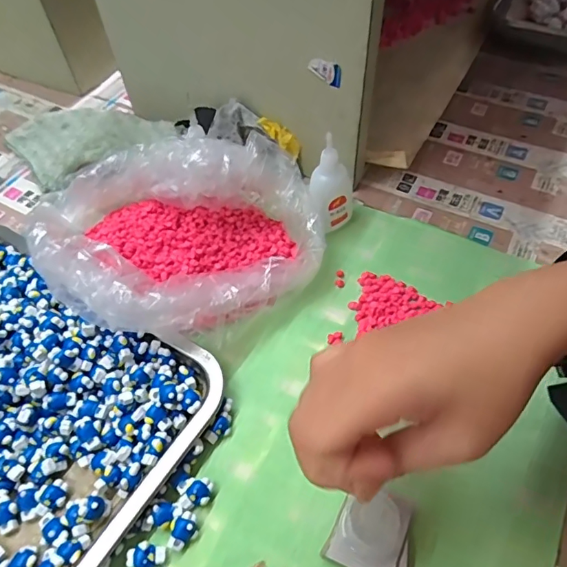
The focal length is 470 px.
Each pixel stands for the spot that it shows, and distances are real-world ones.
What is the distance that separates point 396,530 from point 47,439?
0.238 metres

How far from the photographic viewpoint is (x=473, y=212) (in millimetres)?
436

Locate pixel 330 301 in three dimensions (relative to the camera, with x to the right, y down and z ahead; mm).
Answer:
(40, 15, 394)

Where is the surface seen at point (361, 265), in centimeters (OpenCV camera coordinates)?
(6.9, -1.6, 41.1)

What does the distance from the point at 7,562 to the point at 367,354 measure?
25.4 centimetres

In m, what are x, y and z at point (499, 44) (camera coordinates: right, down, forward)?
(0.257, -0.285, 0.557)

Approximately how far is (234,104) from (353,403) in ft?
1.125

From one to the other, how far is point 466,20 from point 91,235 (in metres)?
0.529

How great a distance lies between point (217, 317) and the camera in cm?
34.6

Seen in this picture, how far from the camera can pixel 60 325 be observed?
1.144ft

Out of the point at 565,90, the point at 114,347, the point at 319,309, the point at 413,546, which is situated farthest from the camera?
the point at 565,90

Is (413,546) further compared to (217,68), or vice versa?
(217,68)

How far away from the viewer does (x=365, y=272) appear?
404mm

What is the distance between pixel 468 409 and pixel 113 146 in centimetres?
43.0

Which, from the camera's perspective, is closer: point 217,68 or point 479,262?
point 479,262

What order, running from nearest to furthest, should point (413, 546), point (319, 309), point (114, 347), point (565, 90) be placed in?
1. point (413, 546)
2. point (114, 347)
3. point (319, 309)
4. point (565, 90)

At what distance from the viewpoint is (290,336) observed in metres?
0.374

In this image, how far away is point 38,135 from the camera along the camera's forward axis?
534 millimetres

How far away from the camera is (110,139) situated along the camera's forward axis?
0.493m

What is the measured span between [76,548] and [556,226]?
44.5cm

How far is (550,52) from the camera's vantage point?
0.533m

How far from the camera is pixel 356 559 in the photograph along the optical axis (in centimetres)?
27.4

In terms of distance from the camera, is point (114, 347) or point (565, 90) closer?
point (114, 347)
